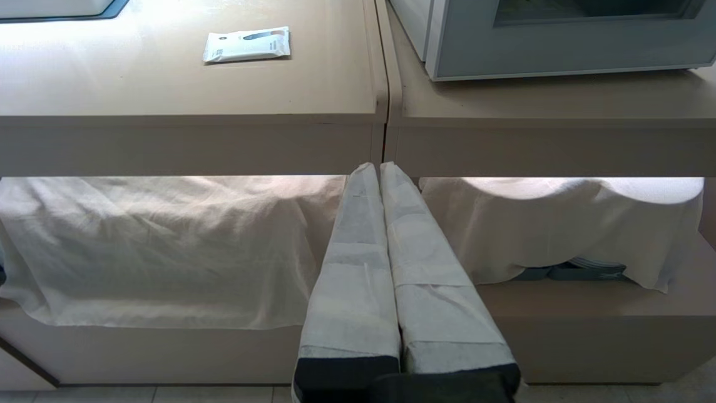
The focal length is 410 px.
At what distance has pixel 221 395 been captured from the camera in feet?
3.562

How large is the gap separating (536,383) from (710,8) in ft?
3.140

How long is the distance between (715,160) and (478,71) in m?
0.337

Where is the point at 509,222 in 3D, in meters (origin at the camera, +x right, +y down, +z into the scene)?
(0.285, 0.039, 0.782)

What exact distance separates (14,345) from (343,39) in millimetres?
1001

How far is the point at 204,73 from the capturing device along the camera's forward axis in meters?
0.539

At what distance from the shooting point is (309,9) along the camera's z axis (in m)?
0.707

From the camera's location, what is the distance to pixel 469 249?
81.9cm

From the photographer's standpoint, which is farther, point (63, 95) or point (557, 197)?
point (557, 197)

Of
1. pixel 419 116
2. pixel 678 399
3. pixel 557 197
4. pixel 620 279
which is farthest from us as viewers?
pixel 678 399

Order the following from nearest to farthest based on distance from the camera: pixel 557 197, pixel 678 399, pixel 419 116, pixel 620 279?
pixel 419 116
pixel 557 197
pixel 620 279
pixel 678 399

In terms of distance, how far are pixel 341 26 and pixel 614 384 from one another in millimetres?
1188

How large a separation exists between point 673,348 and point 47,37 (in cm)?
141.9

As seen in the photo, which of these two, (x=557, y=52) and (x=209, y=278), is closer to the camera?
(x=557, y=52)

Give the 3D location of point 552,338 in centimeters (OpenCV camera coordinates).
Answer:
(43.6, 30.9, 93.0)

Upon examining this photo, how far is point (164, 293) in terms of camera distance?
832 mm

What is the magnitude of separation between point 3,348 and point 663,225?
139.5 cm

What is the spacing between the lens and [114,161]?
0.515 metres

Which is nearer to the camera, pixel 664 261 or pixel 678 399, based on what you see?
pixel 664 261

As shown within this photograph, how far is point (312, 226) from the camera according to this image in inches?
31.04

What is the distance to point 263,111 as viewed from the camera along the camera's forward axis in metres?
0.478

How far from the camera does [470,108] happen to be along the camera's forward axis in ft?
1.628

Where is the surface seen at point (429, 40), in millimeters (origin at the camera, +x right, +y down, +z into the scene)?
(89, -204, 520)
